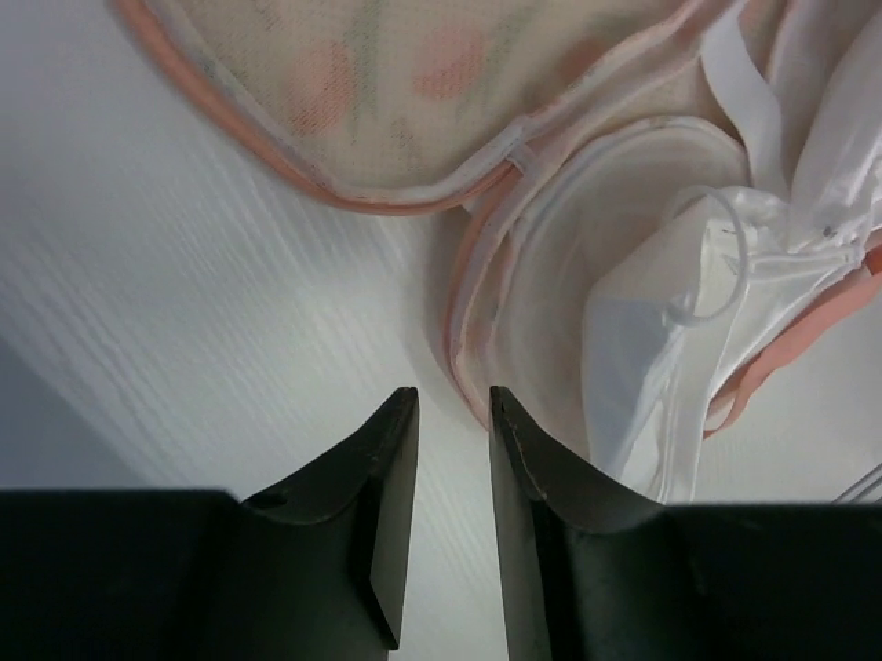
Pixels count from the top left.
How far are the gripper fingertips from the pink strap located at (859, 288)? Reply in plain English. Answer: The pink strap located at (859, 288) sits 30.8 cm from the gripper's fingertips.
